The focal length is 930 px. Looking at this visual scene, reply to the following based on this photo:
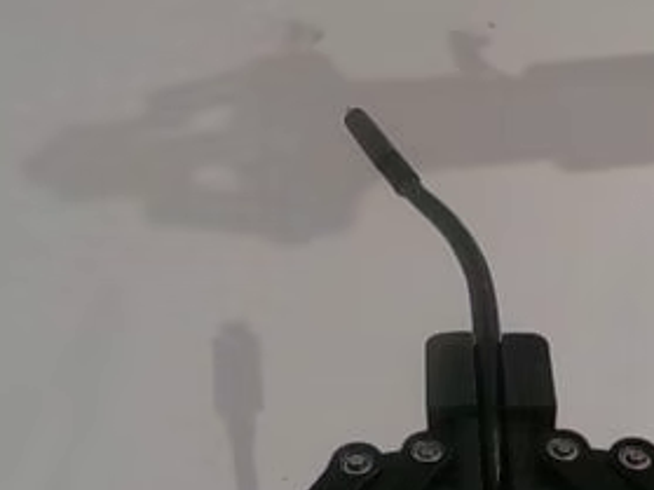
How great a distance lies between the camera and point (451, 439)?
5.85 inches

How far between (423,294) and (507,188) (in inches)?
2.32

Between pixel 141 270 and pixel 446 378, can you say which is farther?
pixel 141 270

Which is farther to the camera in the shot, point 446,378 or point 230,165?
point 230,165

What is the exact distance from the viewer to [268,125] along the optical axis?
1.312 feet

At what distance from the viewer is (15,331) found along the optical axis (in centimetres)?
34.1

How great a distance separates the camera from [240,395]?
31.7cm

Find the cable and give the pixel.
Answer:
[467,249]

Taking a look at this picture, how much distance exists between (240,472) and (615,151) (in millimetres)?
194

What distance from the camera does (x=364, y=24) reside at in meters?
0.43

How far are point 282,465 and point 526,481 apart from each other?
164mm

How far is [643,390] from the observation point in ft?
0.96

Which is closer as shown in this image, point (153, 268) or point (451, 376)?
point (451, 376)

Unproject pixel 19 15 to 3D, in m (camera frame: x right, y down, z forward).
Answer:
(-0.140, -0.106, 0.456)

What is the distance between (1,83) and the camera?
426 millimetres

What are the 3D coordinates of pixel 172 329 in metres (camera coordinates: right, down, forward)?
(-0.054, 0.030, 0.337)

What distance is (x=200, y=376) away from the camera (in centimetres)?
32.4

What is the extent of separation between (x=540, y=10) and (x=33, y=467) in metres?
0.29
